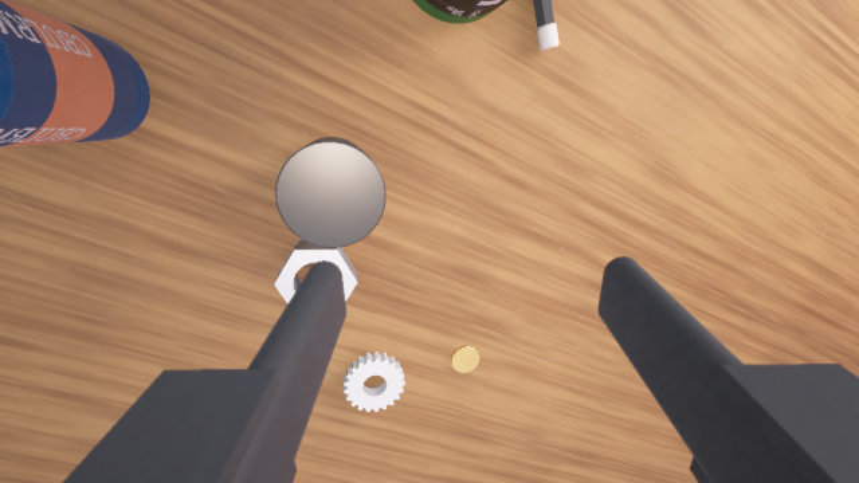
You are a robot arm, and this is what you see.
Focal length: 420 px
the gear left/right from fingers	left 5.3 centimetres
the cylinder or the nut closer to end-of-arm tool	the cylinder
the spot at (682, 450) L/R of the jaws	right
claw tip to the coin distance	17.7 centimetres
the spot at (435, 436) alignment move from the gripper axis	left 0.9 centimetres and down 18.4 centimetres
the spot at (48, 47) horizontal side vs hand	left
